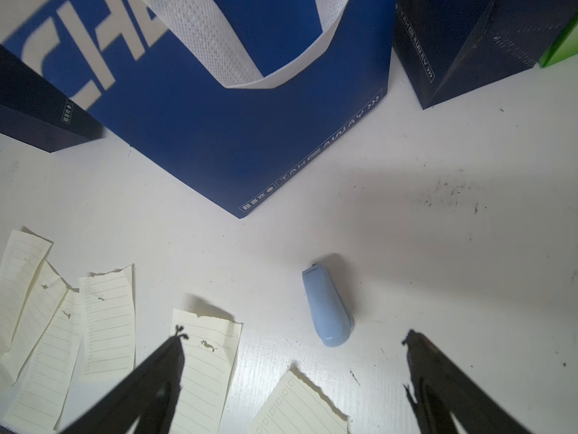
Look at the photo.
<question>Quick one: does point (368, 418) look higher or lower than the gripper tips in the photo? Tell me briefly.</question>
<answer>In the photo, point (368, 418) appears lower than the gripper tips.</answer>
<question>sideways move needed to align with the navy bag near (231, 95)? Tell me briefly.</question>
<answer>Should be 0.040 metres to the left.</answer>
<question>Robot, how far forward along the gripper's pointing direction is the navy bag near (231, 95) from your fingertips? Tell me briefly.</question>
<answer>0.107 metres ahead.</answer>
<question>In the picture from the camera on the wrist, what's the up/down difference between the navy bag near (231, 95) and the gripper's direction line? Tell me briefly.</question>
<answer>About 0.081 metres up.</answer>
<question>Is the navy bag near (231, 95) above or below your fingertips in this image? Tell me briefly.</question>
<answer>In the image, the navy bag near (231, 95) is above the fingertips.</answer>
